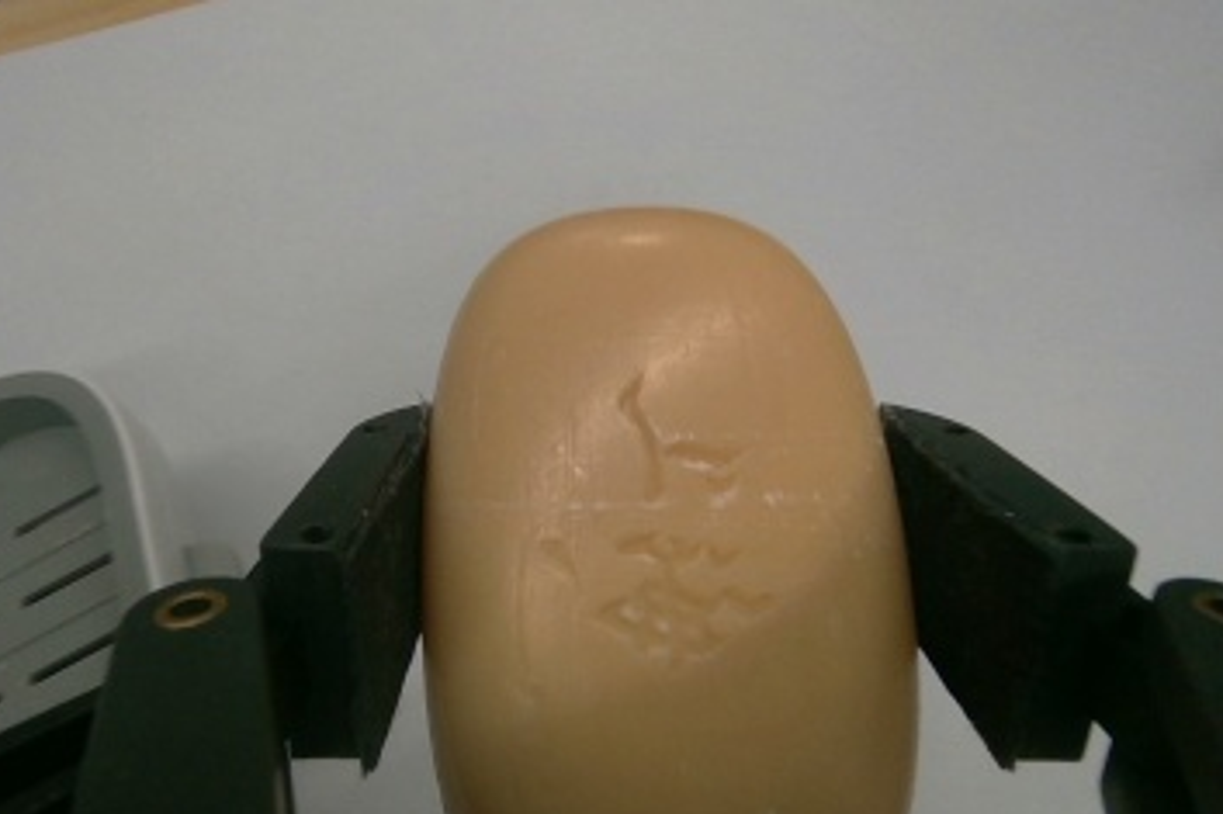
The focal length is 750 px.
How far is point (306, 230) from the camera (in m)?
0.251
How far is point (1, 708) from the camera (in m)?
0.144
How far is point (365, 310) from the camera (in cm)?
23.6
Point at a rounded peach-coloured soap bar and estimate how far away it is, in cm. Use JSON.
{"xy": [673, 646], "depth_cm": 7.3}
